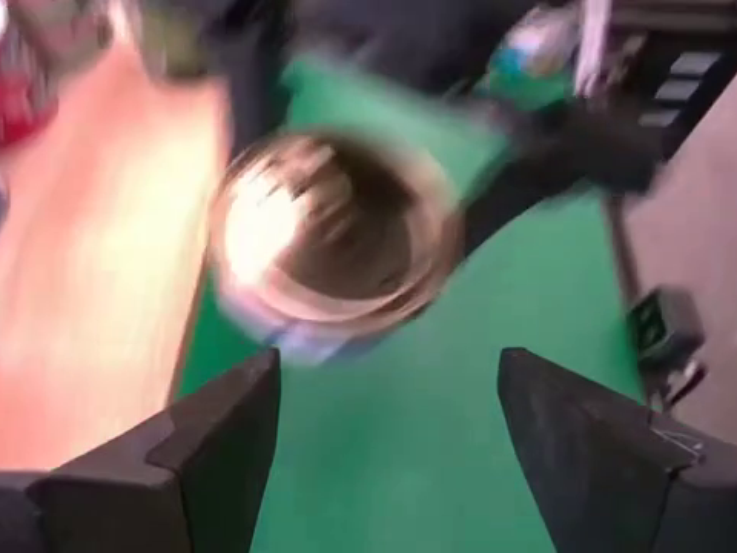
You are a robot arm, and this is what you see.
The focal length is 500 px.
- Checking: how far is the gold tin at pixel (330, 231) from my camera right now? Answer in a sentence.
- The gold tin at pixel (330, 231) sits 16.9cm from the camera.
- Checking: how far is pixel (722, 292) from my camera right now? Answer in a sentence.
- Pixel (722, 292) sits 136.0cm from the camera.
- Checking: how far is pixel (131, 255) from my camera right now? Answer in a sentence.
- Pixel (131, 255) sits 26.8cm from the camera.
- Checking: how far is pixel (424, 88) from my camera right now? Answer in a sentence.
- Pixel (424, 88) sits 16.8cm from the camera.
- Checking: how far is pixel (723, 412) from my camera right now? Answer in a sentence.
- Pixel (723, 412) sits 119.2cm from the camera.
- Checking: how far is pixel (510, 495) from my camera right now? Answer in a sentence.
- Pixel (510, 495) sits 34.4cm from the camera.
